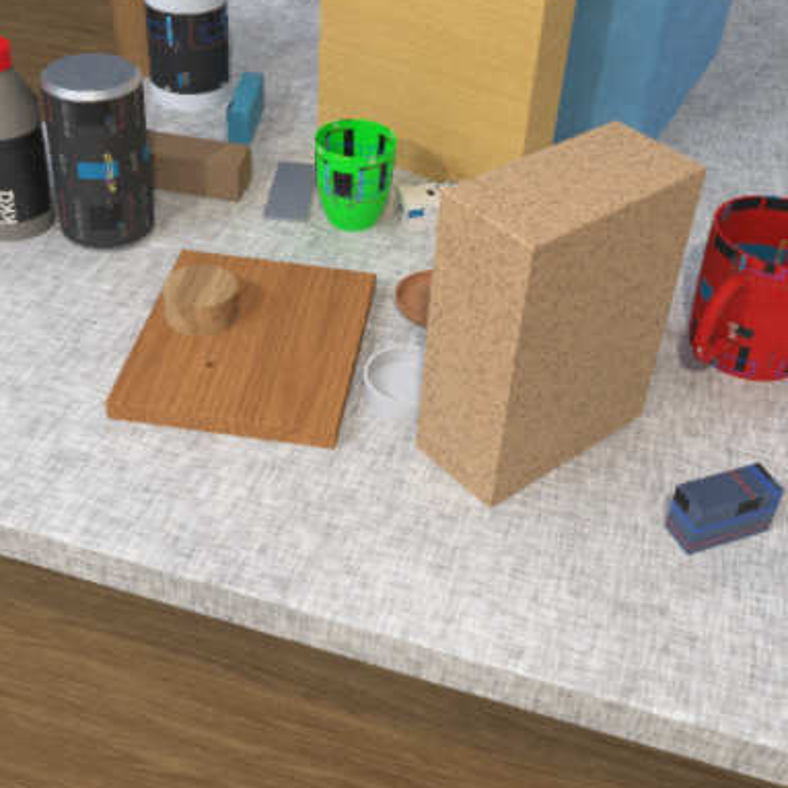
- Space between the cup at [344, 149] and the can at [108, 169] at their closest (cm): 11.6 cm
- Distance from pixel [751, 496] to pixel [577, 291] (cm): 15.0 cm
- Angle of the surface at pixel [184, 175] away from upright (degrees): 0°
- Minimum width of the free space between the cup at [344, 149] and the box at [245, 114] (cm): 10.4 cm
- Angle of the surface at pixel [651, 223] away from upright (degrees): 0°
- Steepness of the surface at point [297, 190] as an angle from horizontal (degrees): 0°
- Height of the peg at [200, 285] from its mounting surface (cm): 2.3 cm
